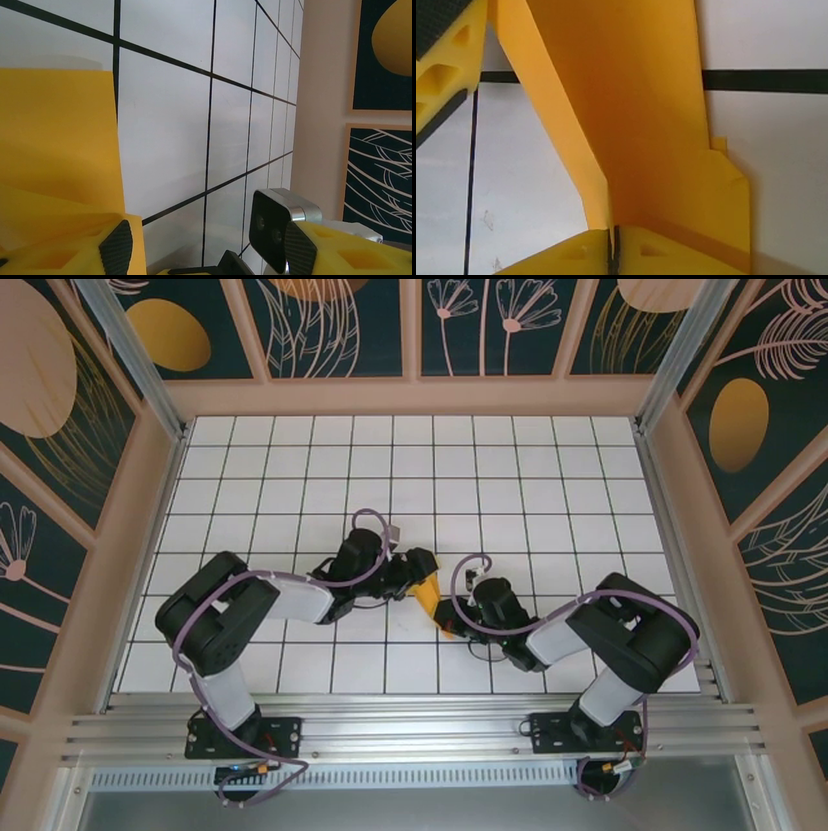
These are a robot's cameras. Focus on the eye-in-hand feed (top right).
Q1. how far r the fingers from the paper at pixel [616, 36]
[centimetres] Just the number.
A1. 4.6

